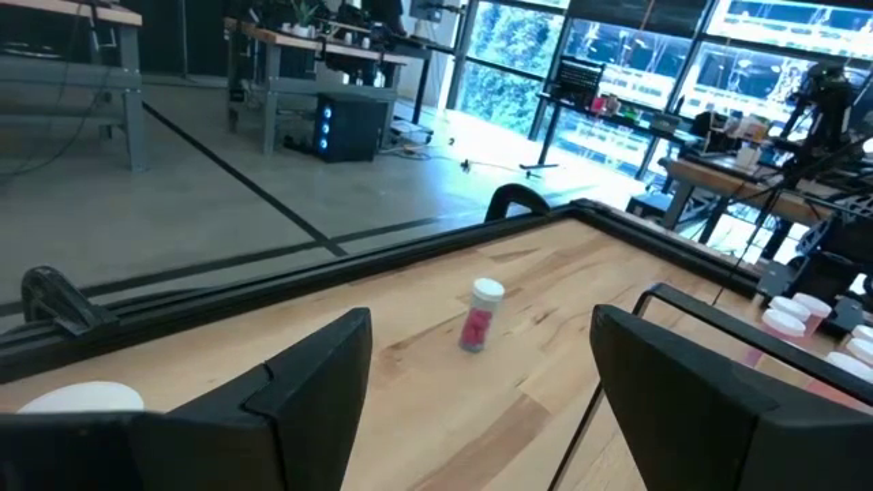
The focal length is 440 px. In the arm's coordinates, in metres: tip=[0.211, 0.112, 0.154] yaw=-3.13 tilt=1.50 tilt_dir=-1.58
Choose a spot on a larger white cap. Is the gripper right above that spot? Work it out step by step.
Larger white cap: pixel (92, 396)
Where the gripper would land: below the image
Gap right in the image ≈ -0.139 m
Gap up in the image ≈ 0.056 m
Image right, in the arm's axes = (cos(yaw), sin(yaw)) = (cos(-3.13), sin(-3.13)) = (-1.000, -0.012)
Image up, in the arm's axes = (-sin(yaw), cos(yaw)) = (0.012, -1.000)
Move = gap right × image right + gap up × image up = -0.139 × (-1.000, -0.012) + 0.056 × (0.012, -1.000) = (0.140, -0.054) m
New position = tip + move = (0.211, 0.112) + (0.140, -0.054) = (0.351, 0.058) m
Length of the move = √(0.140² + (-0.054)²) = 0.150 m
Lined up (within 0.02 m)? 0.150 ≥ 0.02, so no
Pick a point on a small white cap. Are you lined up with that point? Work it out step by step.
Small white cap: pixel (486, 287)
Where the gripper would land: below the image
Gap right in the image ≈ 0.056 m
Gap up in the image ≈ 0.235 m
Image right, in the arm's axes = (cos(yaw), sin(yaw)) = (cos(-3.13), sin(-3.13)) = (-1.000, -0.012)
Image up, in the arm's axes = (-sin(yaw), cos(yaw)) = (0.012, -1.000)
Move = gap right × image right + gap up × image up = 0.056 × (-1.000, -0.012) + 0.235 × (0.012, -1.000) = (-0.053, -0.236) m
New position = tip + move = (0.211, 0.112) + (-0.053, -0.236) = (0.158, -0.124) m
Length of the move = √((-0.053)² + (-0.236)²) = 0.242 m
Lined up (within 0.02 m)? 0.242 ≥ 0.02, so no
